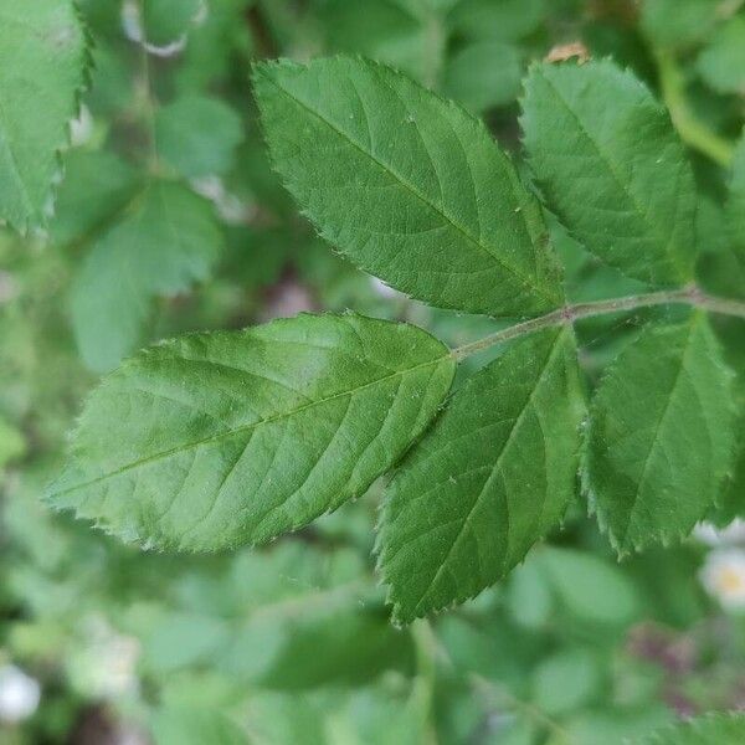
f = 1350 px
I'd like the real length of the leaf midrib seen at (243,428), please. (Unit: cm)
It's about 3.9 cm long.
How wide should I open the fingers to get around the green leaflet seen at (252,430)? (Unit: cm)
I'd estimate 1.9 cm.
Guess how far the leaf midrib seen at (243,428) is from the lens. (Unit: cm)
The camera is 12.6 cm from the leaf midrib seen at (243,428).
